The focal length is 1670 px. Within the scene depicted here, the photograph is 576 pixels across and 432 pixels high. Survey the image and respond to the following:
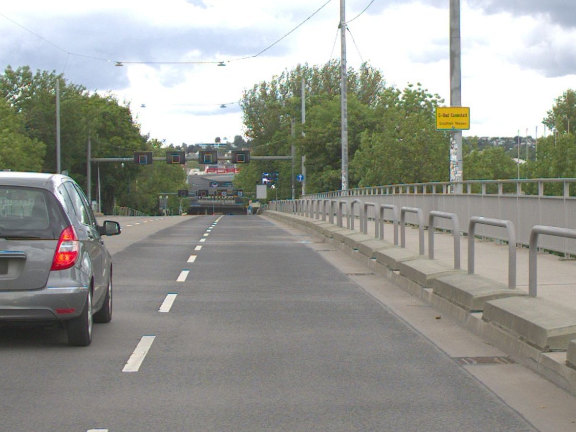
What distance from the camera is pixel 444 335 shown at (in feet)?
56.3

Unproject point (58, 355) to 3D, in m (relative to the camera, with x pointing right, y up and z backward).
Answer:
(-2.04, -1.23, -14.90)

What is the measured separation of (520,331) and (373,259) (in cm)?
1698

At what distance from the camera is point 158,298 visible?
22262 mm

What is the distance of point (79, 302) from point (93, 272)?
271 mm

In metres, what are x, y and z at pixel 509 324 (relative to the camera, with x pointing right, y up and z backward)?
(2.05, -1.00, -15.51)

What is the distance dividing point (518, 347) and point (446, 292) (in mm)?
6292

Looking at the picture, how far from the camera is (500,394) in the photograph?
12.3m

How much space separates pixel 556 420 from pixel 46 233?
5122 millimetres

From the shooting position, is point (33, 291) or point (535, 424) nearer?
point (535, 424)

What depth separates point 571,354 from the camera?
13.0m

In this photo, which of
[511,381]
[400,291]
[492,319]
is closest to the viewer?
[511,381]

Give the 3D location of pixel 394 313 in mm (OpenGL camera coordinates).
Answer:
(1291, -1163, -20254)

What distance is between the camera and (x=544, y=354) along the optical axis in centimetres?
1375

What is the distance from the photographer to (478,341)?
16360mm

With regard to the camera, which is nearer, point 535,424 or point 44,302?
point 535,424

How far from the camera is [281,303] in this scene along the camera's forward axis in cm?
2153

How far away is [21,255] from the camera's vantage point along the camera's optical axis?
45.7 ft

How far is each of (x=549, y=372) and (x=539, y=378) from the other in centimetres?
33

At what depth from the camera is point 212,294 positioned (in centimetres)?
2326

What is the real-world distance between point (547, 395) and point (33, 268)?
14.6ft

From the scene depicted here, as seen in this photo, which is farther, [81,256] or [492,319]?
[492,319]

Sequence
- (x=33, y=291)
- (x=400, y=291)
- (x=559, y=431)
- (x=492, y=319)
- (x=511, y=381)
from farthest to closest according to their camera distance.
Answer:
(x=400, y=291), (x=492, y=319), (x=33, y=291), (x=511, y=381), (x=559, y=431)
